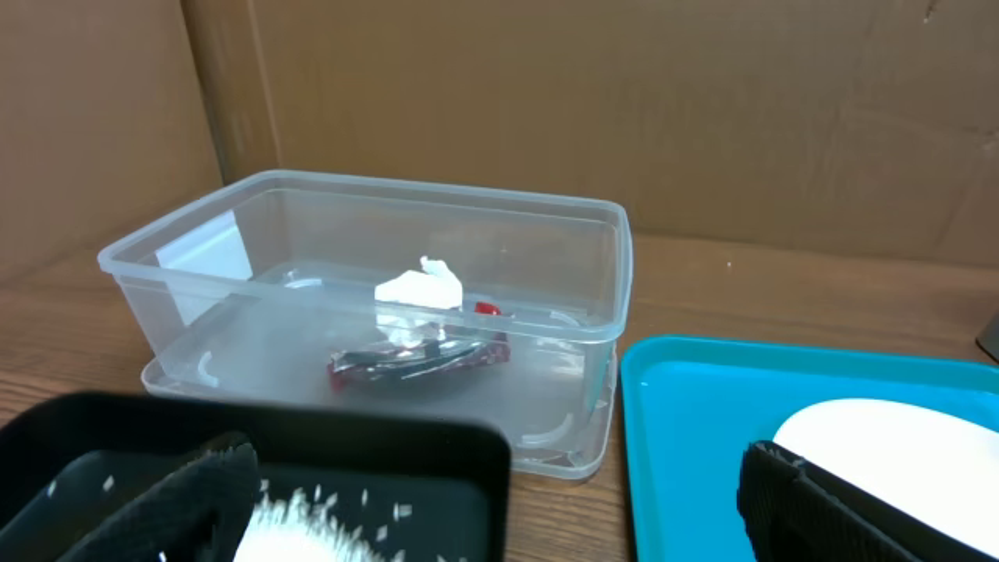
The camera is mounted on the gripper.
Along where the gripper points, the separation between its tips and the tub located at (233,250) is 0.31 meters.
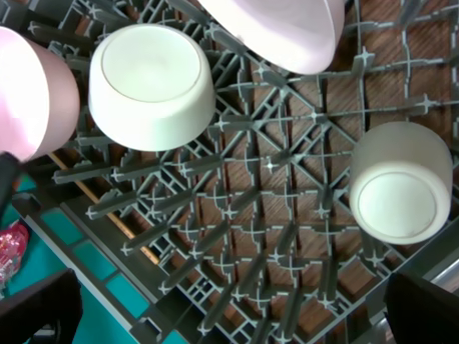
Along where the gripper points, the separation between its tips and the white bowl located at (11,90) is 0.22 meters.
